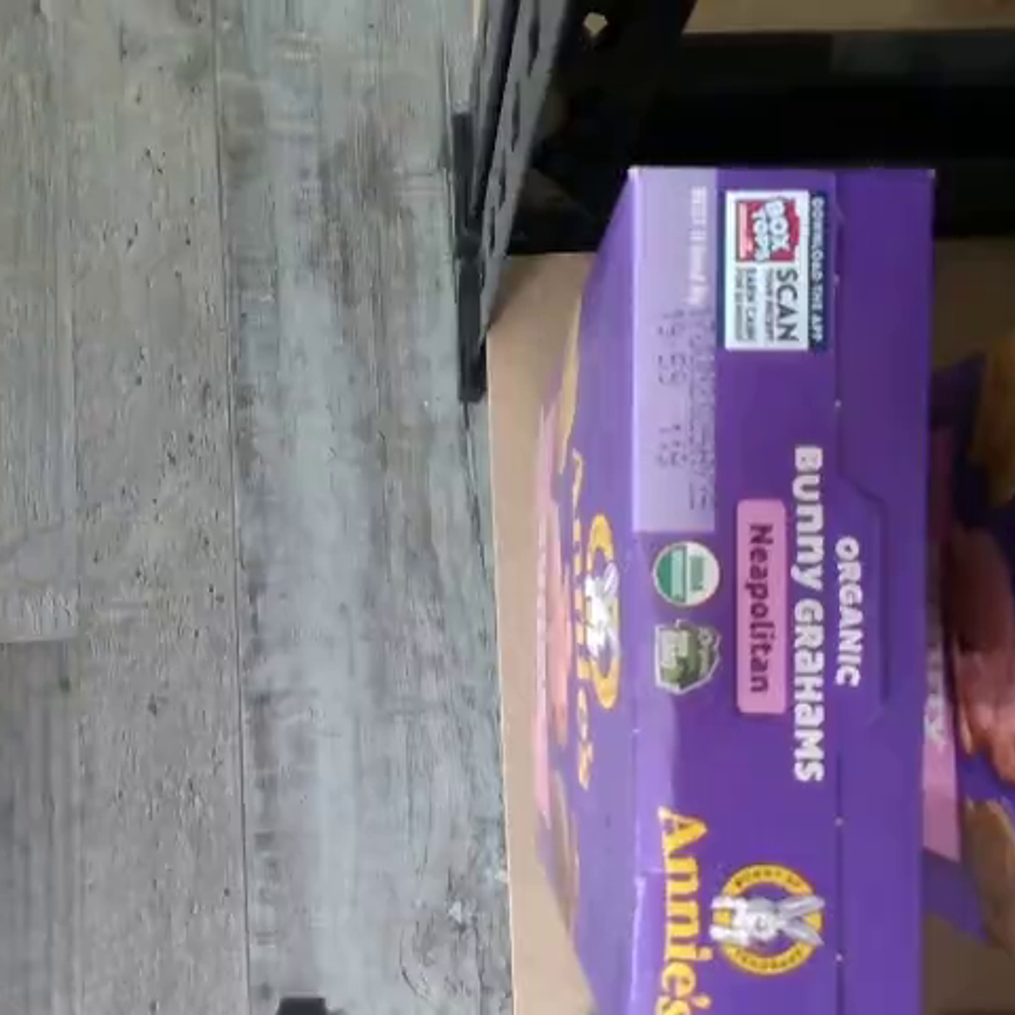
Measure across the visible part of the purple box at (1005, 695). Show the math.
Actual size ~ 13.2 cm
Edges: (1005, 339), (1005, 948)
Size in the image = 948 - 339 = 609 px
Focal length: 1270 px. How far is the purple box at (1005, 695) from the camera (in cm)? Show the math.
Depth = focal length * actual size / size in the image = 1270 * 13.2 / 609 = 27.5 cm
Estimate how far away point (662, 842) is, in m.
0.19
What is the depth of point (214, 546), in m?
0.46
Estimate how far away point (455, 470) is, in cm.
46.9
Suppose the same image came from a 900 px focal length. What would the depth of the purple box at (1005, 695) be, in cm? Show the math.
Depth = focal length * actual size / size in the image = 900 * 13.2 / 609 = 19.5 cm
